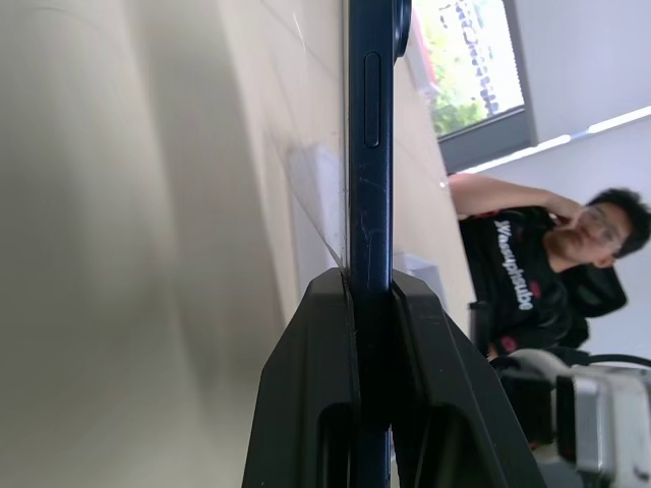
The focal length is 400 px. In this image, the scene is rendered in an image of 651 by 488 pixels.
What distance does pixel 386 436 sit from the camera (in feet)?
0.26

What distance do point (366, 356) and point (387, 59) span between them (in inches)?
2.31

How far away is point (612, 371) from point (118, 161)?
0.912ft

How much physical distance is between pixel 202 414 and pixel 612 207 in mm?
1234

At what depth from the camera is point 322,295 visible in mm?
78

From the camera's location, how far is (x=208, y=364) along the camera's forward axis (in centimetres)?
13.3

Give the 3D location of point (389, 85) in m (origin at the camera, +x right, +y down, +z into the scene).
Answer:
(0.012, -0.032, 0.079)

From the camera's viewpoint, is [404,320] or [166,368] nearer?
[404,320]

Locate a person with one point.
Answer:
[529, 264]

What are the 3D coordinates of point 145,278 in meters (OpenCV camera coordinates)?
(-0.055, 0.010, 0.122)

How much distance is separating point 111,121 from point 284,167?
3.95 inches

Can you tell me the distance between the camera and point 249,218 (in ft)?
0.58

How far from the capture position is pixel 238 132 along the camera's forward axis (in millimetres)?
189

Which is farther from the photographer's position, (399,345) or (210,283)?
(210,283)

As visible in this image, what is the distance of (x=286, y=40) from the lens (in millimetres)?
263

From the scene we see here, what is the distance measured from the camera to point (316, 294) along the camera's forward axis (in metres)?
0.08

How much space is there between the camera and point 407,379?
6.5cm

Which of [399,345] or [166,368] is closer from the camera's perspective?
[399,345]
